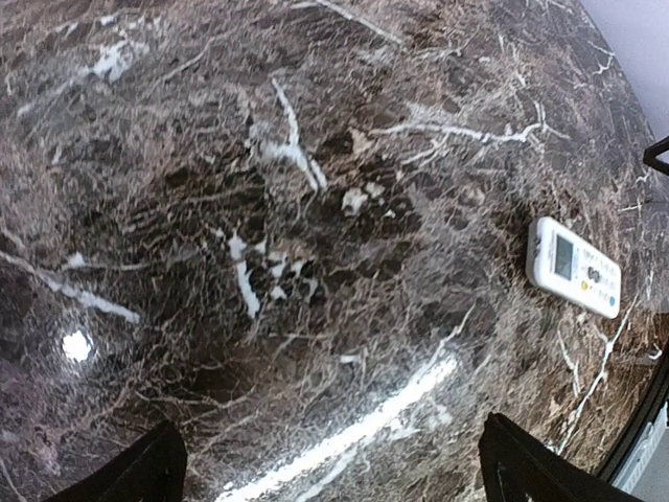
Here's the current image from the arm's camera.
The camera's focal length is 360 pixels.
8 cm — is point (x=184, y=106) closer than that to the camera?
nope
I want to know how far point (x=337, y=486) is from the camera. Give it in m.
roughly 0.163 m
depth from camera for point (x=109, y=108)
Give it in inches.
roughly 6.0 in
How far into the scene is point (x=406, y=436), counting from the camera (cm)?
roughly 18.0 cm
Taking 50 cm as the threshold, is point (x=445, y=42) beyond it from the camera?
nope
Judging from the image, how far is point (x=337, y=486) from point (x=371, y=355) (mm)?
roughly 75 mm
